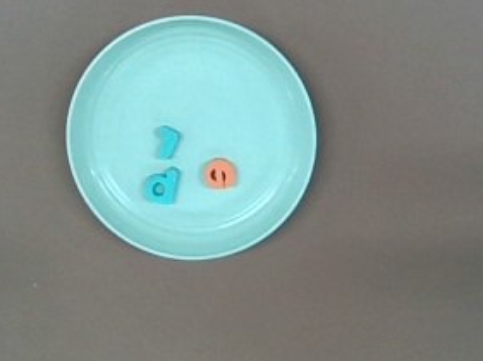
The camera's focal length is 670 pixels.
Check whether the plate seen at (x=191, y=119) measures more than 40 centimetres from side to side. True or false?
False.
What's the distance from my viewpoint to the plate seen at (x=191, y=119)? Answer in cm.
54.4
